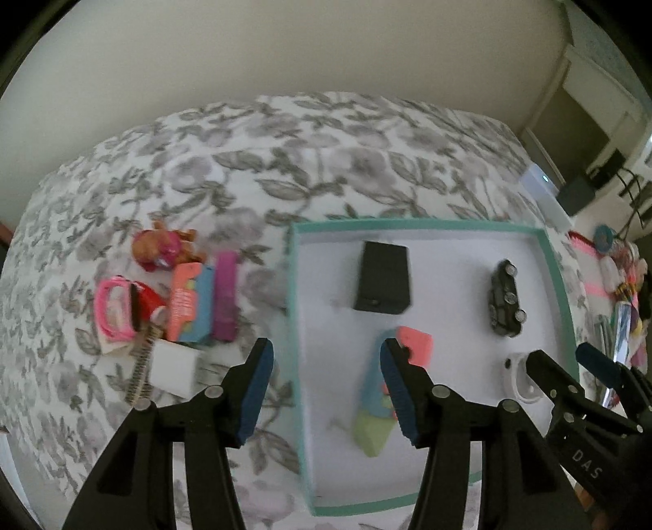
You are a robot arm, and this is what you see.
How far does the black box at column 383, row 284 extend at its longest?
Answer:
Best guess, 5.5 cm.
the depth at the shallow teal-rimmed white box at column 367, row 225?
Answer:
Roughly 20.7 cm.
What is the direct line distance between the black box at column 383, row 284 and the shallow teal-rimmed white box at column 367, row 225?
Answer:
Approximately 5.6 cm.
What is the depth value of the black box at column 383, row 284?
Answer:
18.3 cm.
